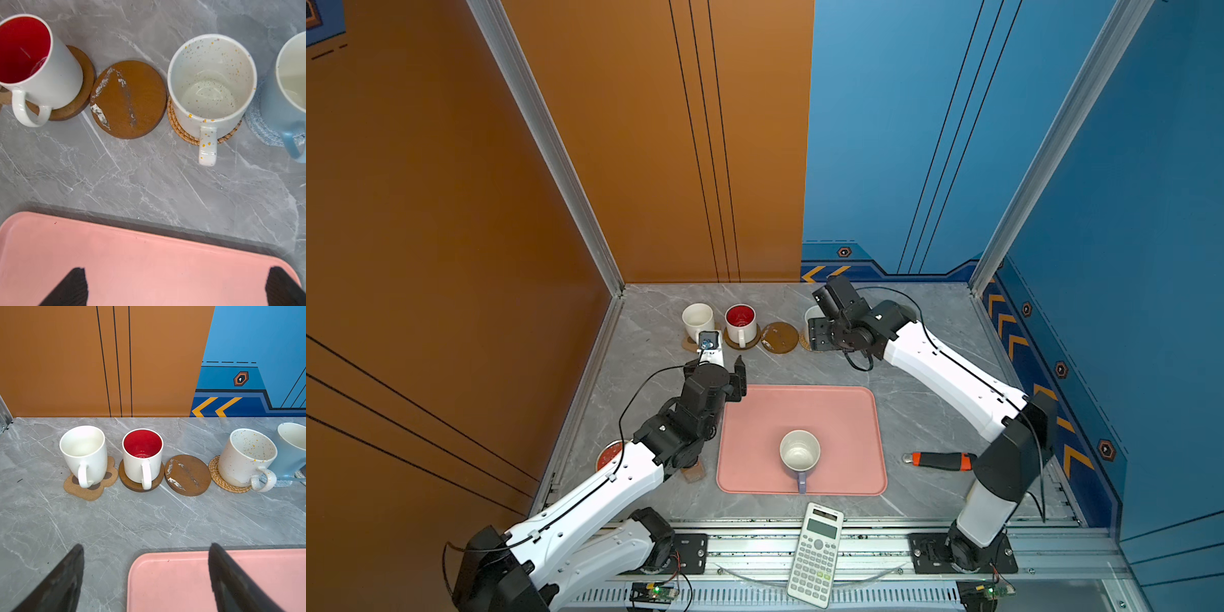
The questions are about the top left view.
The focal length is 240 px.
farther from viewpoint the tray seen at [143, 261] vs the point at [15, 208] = the point at [15, 208]
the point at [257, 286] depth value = 10.9 in
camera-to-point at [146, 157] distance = 13.1 in
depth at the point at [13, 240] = 13.4 in
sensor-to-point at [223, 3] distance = 13.9 in
